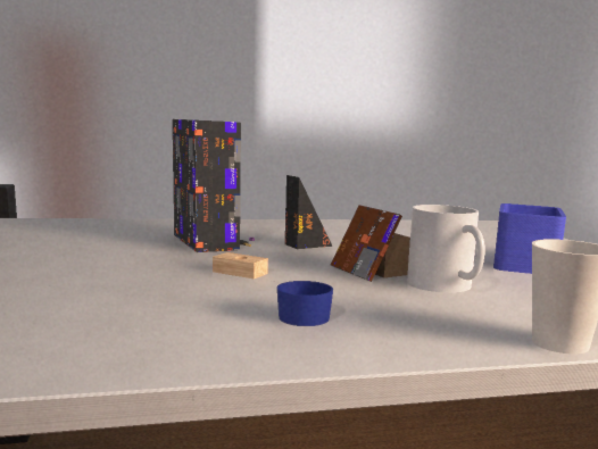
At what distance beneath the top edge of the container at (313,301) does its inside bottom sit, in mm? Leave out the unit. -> 28
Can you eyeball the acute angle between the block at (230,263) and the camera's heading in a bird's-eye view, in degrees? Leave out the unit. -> 62
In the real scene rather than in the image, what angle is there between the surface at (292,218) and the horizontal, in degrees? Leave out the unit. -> 90
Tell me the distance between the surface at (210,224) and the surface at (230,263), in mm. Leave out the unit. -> 153
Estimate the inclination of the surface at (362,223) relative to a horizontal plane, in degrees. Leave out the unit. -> 62
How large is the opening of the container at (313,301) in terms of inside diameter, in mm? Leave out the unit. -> 55
